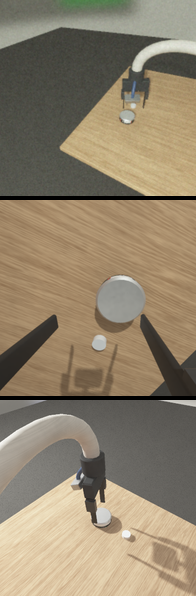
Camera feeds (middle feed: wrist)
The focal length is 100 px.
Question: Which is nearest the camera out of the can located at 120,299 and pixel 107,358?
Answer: The can located at 120,299

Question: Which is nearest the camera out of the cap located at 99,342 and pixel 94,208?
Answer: Pixel 94,208

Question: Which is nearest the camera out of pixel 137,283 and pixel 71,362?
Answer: Pixel 137,283

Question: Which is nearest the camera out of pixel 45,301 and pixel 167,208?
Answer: Pixel 167,208

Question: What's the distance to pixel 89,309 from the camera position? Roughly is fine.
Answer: 22 centimetres

